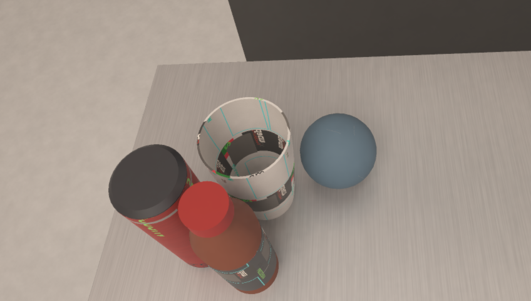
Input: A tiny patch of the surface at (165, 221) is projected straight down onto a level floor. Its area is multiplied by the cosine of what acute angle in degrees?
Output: approx. 90 degrees
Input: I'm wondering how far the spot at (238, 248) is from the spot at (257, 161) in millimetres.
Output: approx. 142 millimeters
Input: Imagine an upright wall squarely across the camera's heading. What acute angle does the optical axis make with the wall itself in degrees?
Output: approx. 31 degrees
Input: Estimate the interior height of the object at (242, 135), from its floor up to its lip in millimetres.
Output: approx. 104 millimeters
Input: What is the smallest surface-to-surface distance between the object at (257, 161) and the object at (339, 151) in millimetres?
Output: approx. 9 millimeters
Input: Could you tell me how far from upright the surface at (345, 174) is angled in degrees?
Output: approx. 26 degrees
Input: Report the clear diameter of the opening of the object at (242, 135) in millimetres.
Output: approx. 66 millimeters
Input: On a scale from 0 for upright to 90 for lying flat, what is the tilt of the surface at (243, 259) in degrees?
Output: approx. 1 degree
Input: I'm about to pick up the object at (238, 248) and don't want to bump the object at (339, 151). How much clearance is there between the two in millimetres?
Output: approx. 65 millimeters
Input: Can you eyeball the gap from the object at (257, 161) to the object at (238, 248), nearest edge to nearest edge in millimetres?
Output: approx. 11 millimeters
